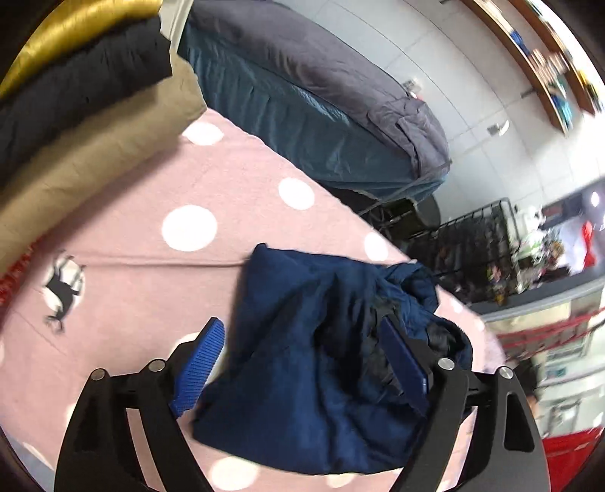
Q: Depth of the spot at pixel 165,215 from the viewer (cm)? Roughly is fine. Tell me briefly.
A: Roughly 27 cm.
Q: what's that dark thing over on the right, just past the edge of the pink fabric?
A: it's a black wire basket or rack with some things in it.
Q: Camera distance of the spot at pixel 223,130 (cm)? Roughly is fine. Tell me briefly.
A: Estimated at 37 cm.
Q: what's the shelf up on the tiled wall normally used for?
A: it's used for keeping things stored or on display up off the floor.
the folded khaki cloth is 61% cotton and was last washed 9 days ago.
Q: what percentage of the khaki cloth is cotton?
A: the khaki cloth is 61% cotton.
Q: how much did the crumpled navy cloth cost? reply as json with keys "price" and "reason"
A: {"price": null, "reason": "can't tell the price from the photo"}
